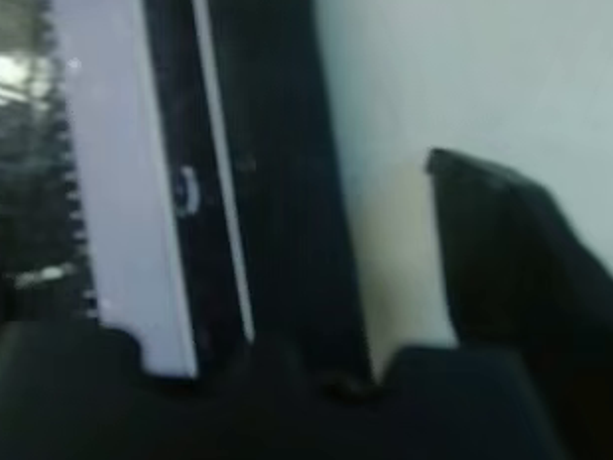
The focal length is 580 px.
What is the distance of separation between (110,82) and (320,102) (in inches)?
1.33

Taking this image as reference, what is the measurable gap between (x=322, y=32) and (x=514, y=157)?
0.046 m

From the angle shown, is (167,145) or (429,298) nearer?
(167,145)

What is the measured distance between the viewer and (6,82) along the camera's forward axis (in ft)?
0.292

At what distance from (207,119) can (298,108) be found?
15 millimetres

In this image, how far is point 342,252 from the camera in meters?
0.097

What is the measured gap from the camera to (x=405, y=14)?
12.2cm

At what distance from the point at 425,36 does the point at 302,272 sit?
0.058m

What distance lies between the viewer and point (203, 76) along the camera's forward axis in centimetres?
9.2

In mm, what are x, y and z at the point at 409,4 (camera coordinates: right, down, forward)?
(20, -45, 122)

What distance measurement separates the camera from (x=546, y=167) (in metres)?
0.126

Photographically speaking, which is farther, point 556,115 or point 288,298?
point 556,115

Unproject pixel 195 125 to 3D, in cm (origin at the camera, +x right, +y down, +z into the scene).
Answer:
(-1.7, -1.6, 9.1)

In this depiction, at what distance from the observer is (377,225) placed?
0.120 metres

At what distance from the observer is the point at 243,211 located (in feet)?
0.308

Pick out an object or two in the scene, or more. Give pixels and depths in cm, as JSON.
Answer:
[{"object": "narrow pale grey glossy strip", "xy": [120, 147], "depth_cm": 8.7}]

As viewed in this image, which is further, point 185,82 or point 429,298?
point 429,298

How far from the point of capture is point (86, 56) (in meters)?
0.087
